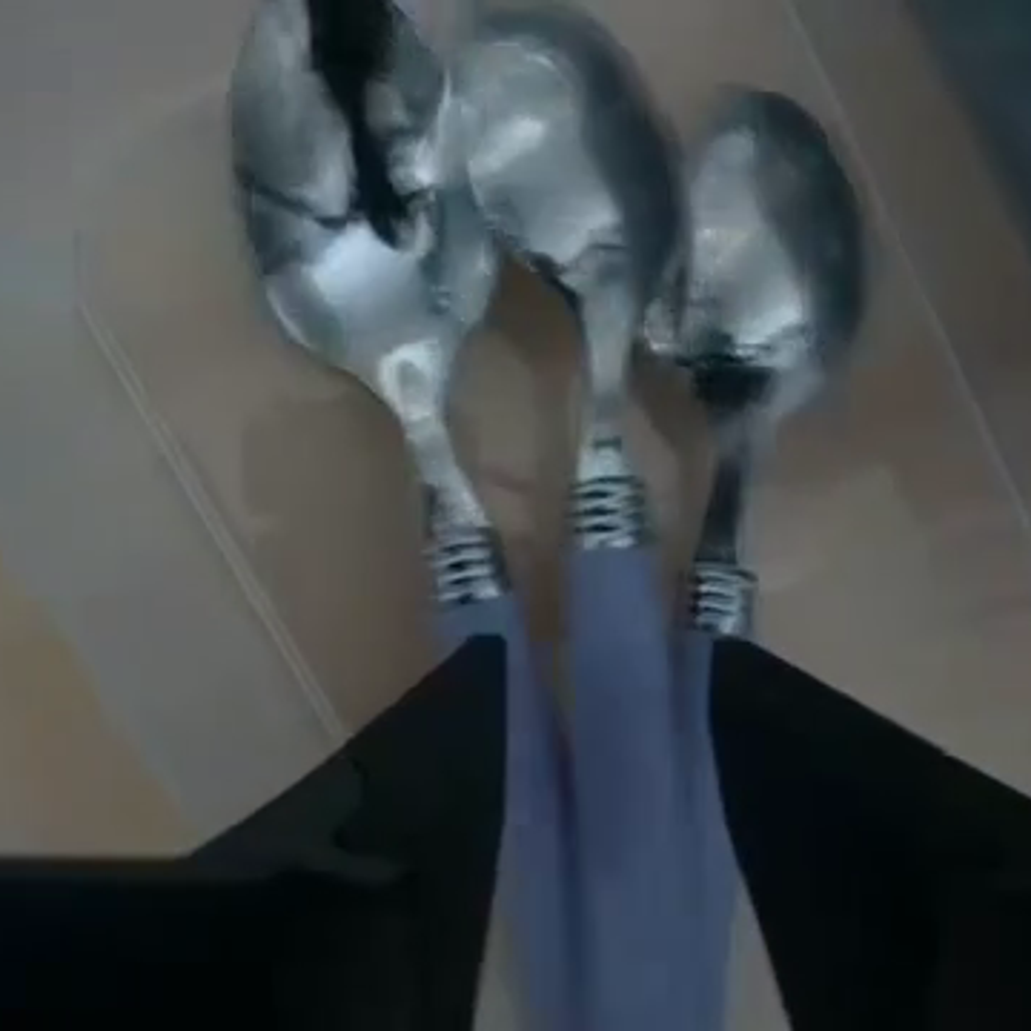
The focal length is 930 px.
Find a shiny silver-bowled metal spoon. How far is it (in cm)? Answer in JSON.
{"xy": [768, 319], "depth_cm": 12.8}
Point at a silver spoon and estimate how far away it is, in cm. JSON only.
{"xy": [373, 253], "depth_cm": 11.4}
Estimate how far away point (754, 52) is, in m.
0.148
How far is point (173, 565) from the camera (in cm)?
13.3
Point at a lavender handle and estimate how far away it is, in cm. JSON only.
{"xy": [539, 820], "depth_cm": 12.4}
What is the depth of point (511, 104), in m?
0.115
